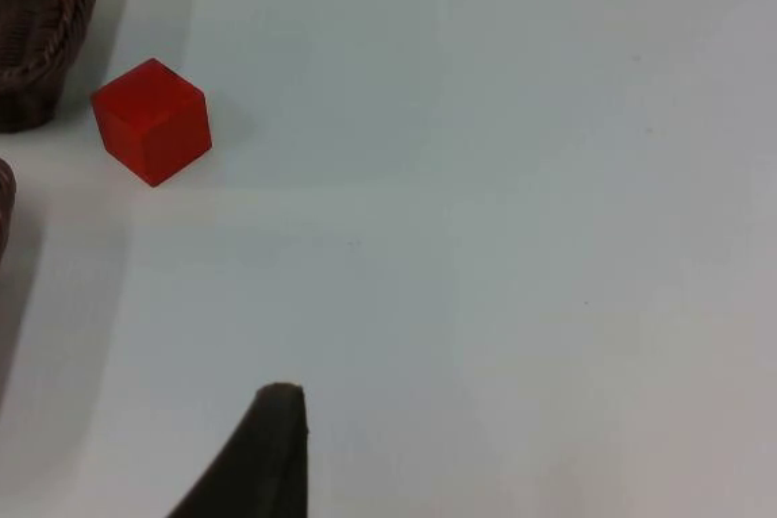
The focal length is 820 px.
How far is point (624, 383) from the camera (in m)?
0.43
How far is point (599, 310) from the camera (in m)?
0.46
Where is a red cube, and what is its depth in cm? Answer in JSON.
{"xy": [150, 112], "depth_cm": 49.1}
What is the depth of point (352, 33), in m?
0.61
